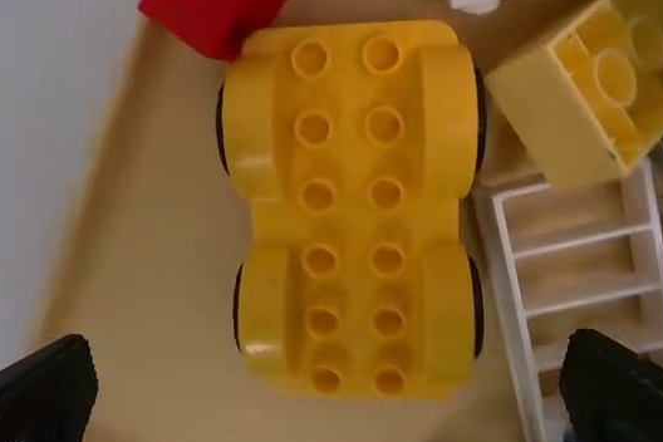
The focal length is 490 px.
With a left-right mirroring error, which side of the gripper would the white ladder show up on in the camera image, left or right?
left
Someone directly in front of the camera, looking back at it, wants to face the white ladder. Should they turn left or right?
left
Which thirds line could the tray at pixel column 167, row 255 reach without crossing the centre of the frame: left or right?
left
